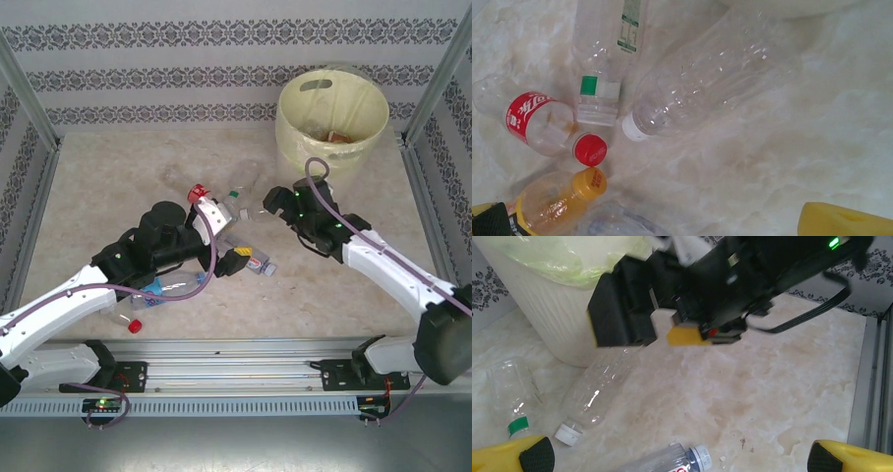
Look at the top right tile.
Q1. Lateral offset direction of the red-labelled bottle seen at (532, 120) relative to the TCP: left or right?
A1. left

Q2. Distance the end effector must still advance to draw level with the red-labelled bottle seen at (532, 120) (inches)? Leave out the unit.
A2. 8.3

